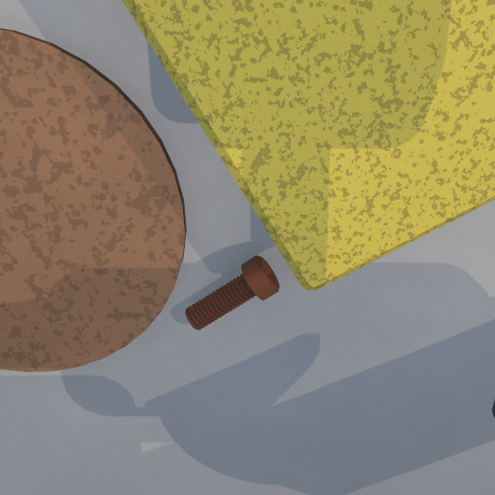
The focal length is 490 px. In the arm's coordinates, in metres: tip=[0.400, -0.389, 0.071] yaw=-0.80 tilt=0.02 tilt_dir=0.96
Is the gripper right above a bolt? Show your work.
Bolt: pixel (235, 293)
Spot straight below the gripper: (243, 299)
Offset right in the image ≈ -0.002 m
Offset up in the image ≈ 0.004 m
Image right, in the arm's axes = (cos(yaw), sin(yaw)) = (cos(-0.80), sin(-0.80)) = (0.697, -0.717)
Image up, in the arm's axes = (-sin(yaw), cos(yaw)) = (0.717, 0.697)
Move = offset right × image right + offset up × image up = -0.002 × (0.697, -0.717) + 0.004 × (0.717, 0.697) = (0.001, 0.004) m
Target = tip + move = (0.400, -0.389) + (0.001, 0.004) = (0.401, -0.385) m
Distance to move = √(0.001² + 0.004²) = 0.004 m
Lined up (within 0.02 m)? 0.004 < 0.02, so yes
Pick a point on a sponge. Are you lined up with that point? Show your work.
Sponge: pixel (339, 115)
Spot straight below the gripper: (243, 299)
Offset right in the image ≈ 0.018 m
Offset up in the image ≈ 0.058 m
Image right, in the arm's axes = (cos(yaw), sin(yaw)) = (cos(-0.80), sin(-0.80)) = (0.697, -0.717)
Image up, in the arm's axes = (-sin(yaw), cos(yaw)) = (0.717, 0.697)
Move = offset right × image right + offset up × image up = 0.018 × (0.697, -0.717) + 0.058 × (0.717, 0.697) = (0.054, 0.028) m
Target = tip + move = (0.400, -0.389) + (0.054, 0.028) = (0.454, -0.361) m
Distance to move = √(0.054² + 0.028²) = 0.061 m
Lined up (within 0.02 m)? 0.061 ≥ 0.02, so no
